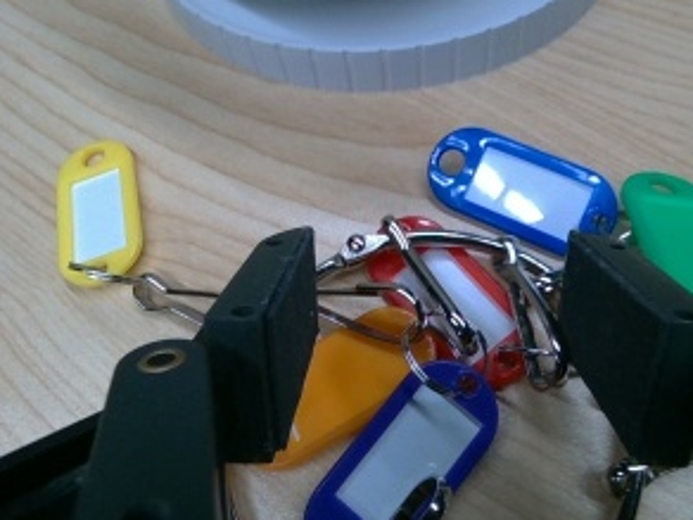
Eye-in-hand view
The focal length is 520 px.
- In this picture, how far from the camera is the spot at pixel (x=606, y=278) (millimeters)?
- Maybe 77 millimeters.
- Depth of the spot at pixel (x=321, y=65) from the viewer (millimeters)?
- Estimated at 148 millimeters.
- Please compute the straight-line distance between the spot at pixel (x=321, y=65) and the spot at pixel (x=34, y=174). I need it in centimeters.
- roughly 8.9 centimeters
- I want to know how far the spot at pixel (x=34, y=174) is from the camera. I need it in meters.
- 0.157 meters, roughly.
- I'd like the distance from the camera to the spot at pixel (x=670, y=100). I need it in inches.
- It's about 5.4 inches away.
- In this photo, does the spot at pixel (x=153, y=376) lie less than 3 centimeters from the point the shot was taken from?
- No
